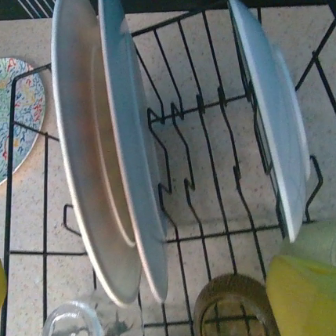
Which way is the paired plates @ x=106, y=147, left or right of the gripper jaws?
left
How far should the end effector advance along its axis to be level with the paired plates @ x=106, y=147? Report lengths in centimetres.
10.4
